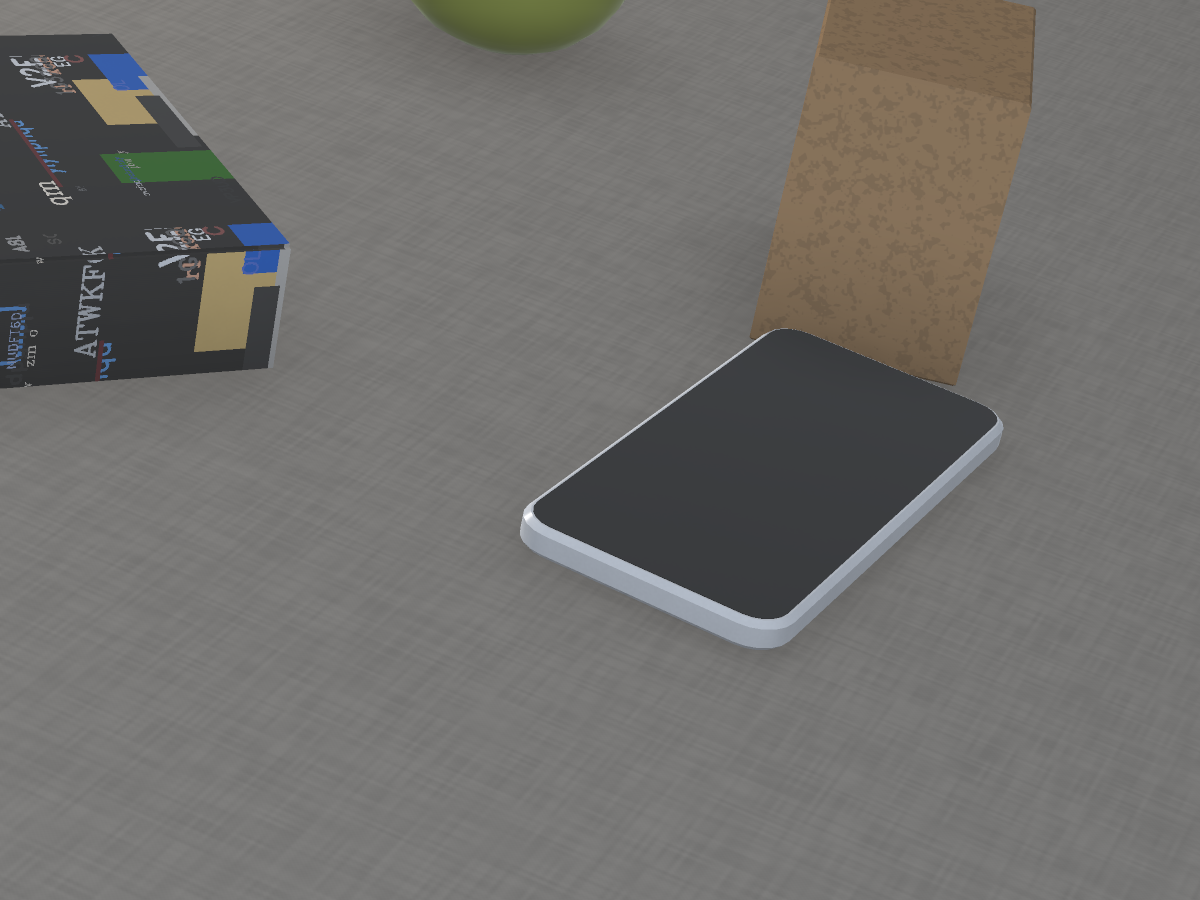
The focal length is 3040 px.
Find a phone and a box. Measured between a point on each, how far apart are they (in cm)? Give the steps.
Phone: at (763, 487), depth ~ 73.5 cm
Box: at (900, 178), depth ~ 79.5 cm
Gap across the image ~ 8.9 cm
Depth gap = 79.5 - 73.5 = 6.0 cm
Straight-line distance = sqrt(gap across the image**2 + depth gap**2) = sqrt(8.9**2 + 6.0**2) = 10.7 cm
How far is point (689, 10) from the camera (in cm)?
103.7
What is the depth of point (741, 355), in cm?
79.5
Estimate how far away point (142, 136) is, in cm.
78.2
